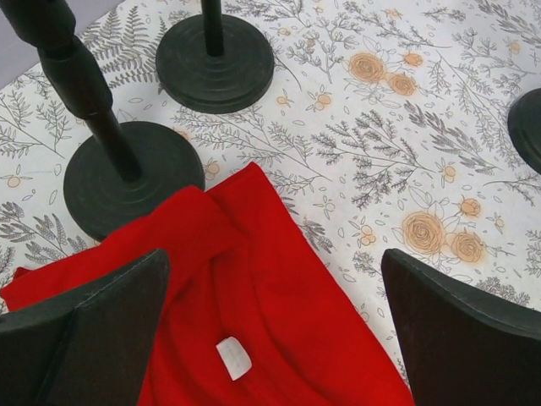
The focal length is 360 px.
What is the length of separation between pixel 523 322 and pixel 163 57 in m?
0.346

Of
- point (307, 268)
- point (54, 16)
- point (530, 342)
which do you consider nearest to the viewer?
point (530, 342)

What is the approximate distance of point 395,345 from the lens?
27.4 cm

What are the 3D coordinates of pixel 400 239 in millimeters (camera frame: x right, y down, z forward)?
(112, 32, 307)

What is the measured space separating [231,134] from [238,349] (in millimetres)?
184

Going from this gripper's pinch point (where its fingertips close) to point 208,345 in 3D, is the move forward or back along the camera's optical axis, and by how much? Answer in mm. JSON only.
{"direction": "forward", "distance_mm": 94}

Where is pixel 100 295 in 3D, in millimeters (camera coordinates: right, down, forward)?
(-44, 24, 94)

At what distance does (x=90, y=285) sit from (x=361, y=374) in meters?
0.206

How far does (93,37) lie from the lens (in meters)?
0.361

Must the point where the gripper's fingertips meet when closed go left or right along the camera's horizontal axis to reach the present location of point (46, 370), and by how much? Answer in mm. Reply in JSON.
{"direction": "left", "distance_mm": 47}

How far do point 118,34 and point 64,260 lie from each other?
0.237 m

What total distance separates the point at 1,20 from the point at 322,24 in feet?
1.005

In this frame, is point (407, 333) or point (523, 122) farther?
point (523, 122)

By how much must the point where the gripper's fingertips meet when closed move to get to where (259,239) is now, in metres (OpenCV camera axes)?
(-0.012, 0.008, 0.128)

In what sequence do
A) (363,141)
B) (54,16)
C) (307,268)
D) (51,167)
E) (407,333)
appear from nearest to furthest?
1. (407,333)
2. (54,16)
3. (307,268)
4. (51,167)
5. (363,141)

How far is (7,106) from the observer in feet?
1.064

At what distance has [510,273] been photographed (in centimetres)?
30.4

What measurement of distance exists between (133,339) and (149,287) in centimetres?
1.8

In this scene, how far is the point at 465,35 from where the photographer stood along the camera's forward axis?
40.8 centimetres

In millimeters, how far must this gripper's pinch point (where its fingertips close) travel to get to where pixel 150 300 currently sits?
52

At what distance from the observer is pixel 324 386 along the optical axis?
0.242 metres

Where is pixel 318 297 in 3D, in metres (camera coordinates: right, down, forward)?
(0.036, 0.070, 0.267)

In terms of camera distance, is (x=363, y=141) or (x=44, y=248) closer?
(x=44, y=248)

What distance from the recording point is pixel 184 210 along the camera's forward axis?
0.261m

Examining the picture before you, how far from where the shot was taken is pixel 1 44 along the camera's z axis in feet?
1.126

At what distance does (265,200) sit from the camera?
28.8 centimetres

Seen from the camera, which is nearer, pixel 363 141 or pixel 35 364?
pixel 35 364
